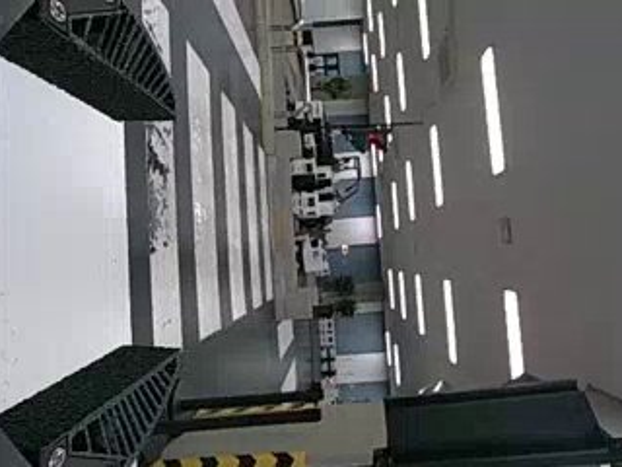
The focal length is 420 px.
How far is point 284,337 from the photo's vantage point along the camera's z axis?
7.323m

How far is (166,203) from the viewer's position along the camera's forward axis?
266.4 centimetres

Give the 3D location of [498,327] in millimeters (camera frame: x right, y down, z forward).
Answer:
(1985, 999, 4357)

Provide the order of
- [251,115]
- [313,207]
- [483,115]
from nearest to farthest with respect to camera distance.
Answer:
[483,115]
[251,115]
[313,207]

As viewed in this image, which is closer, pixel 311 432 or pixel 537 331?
pixel 311 432

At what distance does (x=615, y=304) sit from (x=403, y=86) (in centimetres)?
705.0

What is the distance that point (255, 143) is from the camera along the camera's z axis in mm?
5916

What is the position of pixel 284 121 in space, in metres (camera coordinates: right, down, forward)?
(-0.431, -1.858, 7.037)

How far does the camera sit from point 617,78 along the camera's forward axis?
230.2cm

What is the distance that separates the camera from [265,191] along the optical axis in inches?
251.37

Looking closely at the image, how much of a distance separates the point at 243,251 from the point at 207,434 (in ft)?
7.998

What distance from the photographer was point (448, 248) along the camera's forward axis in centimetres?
618.4

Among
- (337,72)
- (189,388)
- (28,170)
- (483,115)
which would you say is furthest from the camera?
(337,72)

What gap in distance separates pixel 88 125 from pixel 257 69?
6.385 meters

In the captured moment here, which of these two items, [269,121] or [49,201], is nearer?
[49,201]

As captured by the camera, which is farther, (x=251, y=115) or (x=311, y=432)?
(x=251, y=115)

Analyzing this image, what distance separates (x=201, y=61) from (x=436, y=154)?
404.1cm

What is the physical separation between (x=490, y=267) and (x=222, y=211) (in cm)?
289.5

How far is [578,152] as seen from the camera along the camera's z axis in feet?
8.987

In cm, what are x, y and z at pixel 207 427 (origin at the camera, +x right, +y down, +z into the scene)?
(-52.3, 97.8, 216.0)

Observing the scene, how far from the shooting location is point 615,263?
243.0 centimetres

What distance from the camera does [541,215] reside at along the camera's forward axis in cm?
330.4

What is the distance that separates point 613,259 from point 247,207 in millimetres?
3675
